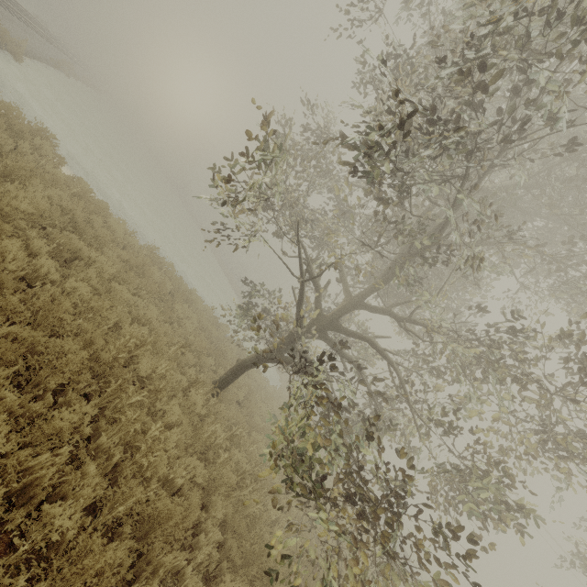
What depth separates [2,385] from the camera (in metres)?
3.41

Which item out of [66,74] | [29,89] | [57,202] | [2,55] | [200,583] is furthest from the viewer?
[66,74]

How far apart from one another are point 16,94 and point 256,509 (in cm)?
1713

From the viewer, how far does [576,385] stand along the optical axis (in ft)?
19.8

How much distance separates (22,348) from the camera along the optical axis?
405 centimetres

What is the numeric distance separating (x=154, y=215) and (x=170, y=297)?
51.3 feet

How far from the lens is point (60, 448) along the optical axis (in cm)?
384

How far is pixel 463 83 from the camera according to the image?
171 inches

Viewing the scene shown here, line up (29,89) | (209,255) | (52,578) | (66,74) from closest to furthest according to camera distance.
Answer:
(52,578), (29,89), (66,74), (209,255)

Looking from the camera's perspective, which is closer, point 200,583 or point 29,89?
point 200,583

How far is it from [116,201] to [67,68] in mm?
22862

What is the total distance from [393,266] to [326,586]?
731cm

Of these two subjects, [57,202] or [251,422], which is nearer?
[57,202]

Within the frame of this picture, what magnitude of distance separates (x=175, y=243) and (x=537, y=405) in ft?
79.5

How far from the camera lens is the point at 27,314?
4.22 meters

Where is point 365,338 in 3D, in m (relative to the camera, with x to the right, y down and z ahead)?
(2.03, 1.28, 8.27)

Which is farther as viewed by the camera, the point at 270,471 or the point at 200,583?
the point at 270,471

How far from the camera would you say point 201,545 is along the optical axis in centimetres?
475

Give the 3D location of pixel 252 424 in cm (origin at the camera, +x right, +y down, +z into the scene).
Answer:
(-134, 428, 961)

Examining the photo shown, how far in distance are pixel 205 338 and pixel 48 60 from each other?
25.7m

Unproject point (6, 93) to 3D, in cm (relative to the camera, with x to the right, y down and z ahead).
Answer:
(-1036, -724, 1061)
